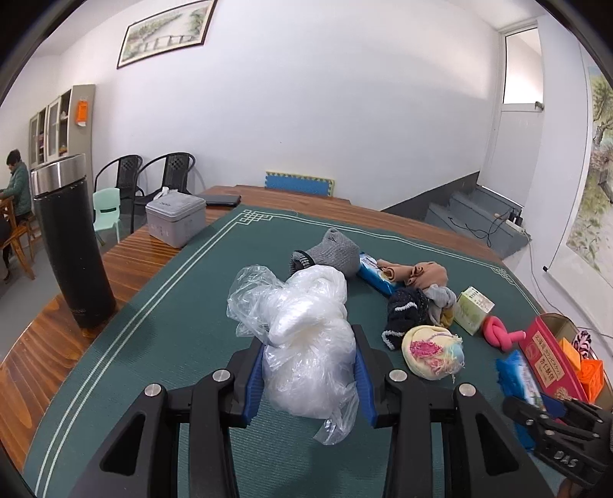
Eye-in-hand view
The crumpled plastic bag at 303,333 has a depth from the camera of 3.9 in.
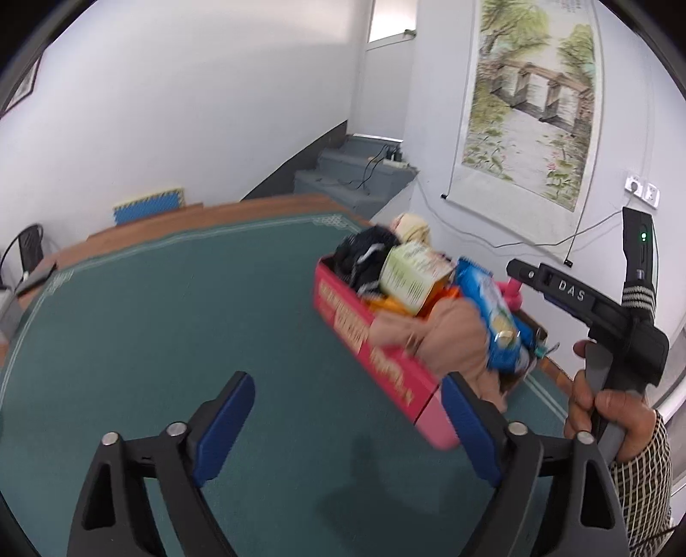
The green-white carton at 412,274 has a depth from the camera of 8.9 in.
